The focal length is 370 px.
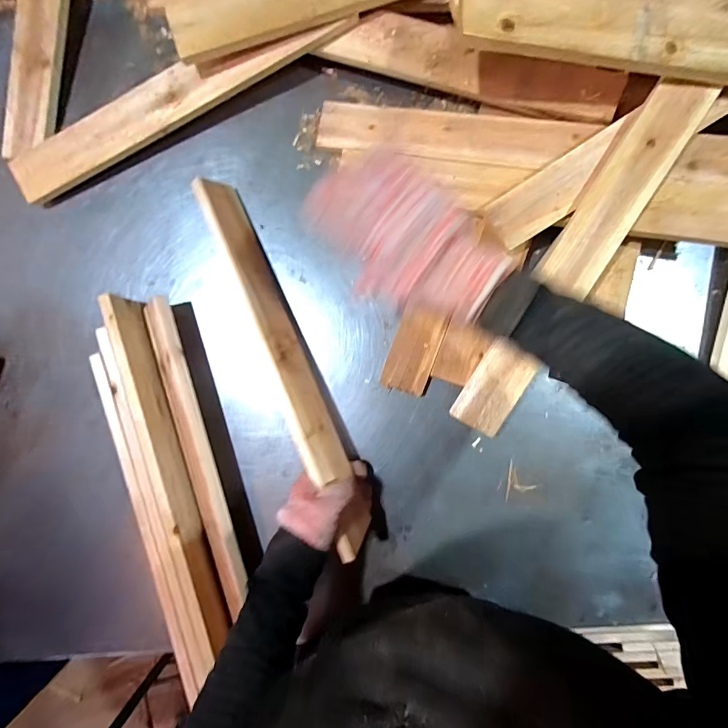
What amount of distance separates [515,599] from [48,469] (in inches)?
26.81

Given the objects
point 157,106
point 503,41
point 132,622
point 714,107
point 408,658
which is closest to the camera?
point 408,658

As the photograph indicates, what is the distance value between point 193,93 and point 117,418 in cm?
41.9

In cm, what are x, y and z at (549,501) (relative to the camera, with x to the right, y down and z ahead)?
(24.1, 17.9, 48.2)

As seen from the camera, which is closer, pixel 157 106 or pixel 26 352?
pixel 157 106

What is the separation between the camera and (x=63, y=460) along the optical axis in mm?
542

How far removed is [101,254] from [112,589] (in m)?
0.523

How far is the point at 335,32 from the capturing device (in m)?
0.455

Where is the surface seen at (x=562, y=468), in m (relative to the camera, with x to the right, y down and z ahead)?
(0.258, 0.136, 0.481)

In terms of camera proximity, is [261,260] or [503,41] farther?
[261,260]

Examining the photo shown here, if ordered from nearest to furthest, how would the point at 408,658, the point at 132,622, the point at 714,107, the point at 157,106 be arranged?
the point at 408,658 < the point at 714,107 < the point at 157,106 < the point at 132,622

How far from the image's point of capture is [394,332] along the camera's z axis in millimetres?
493

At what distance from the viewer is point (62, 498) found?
0.559 meters

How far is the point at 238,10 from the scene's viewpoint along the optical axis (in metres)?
0.429

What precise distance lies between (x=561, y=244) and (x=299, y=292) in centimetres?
32.7

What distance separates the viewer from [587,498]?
47.4 centimetres

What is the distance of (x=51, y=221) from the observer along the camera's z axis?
0.531 meters

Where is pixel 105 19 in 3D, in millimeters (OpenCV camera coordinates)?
(-354, -473, 508)

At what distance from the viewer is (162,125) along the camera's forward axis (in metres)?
0.473

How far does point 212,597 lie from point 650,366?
0.547 m

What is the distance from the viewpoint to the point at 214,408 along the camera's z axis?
502mm

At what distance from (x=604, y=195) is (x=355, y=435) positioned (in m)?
0.408

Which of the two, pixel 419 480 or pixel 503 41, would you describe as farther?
pixel 419 480
